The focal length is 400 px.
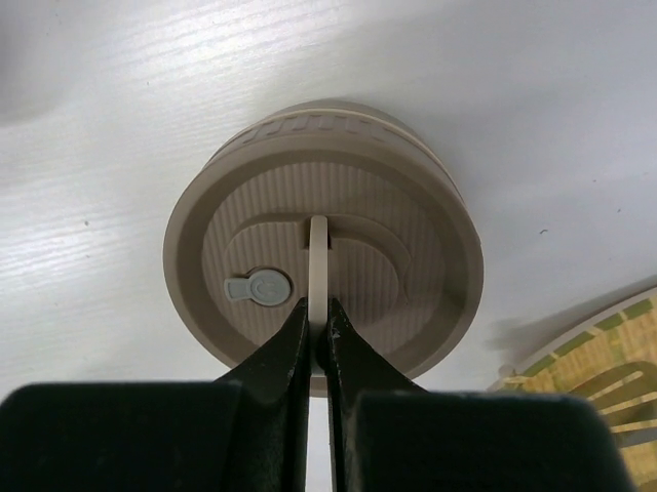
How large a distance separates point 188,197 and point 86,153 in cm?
9.6

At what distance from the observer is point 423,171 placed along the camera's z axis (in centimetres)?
12.5

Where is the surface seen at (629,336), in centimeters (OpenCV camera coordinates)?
(15.8, 4.6, 20.9)

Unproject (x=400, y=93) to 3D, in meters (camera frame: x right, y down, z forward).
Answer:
(0.031, -0.066, 0.169)

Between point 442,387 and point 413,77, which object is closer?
point 413,77

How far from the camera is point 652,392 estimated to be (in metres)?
0.229

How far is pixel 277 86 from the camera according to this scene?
17.2cm

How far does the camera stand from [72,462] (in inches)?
1.19

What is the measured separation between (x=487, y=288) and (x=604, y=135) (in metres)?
0.088

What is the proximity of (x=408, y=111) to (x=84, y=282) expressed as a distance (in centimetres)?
20.3

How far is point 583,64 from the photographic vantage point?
0.158m

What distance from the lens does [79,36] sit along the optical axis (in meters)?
0.169

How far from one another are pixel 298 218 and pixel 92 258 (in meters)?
0.151

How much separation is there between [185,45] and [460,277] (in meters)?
0.145

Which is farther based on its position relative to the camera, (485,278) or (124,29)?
(485,278)

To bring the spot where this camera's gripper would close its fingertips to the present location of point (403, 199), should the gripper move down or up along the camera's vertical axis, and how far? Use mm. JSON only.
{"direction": "up", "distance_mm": 36}

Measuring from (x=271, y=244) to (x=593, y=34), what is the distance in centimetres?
14.7

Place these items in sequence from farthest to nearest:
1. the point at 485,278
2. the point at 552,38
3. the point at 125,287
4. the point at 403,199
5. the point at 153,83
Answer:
the point at 125,287 → the point at 485,278 → the point at 153,83 → the point at 552,38 → the point at 403,199

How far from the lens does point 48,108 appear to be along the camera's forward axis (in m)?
0.186

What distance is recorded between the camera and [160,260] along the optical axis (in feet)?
0.726

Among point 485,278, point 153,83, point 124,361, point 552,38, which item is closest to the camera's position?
point 552,38

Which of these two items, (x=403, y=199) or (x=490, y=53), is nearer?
(x=403, y=199)

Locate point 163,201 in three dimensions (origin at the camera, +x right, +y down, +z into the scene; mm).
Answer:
(-84, -24, 204)

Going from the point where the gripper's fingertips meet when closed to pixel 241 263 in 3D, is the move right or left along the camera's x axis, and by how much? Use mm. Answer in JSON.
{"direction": "left", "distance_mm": 28}

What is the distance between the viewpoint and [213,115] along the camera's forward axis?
181 millimetres

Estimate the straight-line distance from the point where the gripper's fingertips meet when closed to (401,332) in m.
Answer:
0.035

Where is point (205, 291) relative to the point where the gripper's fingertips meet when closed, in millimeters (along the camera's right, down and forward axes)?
(-44, -4, 9)
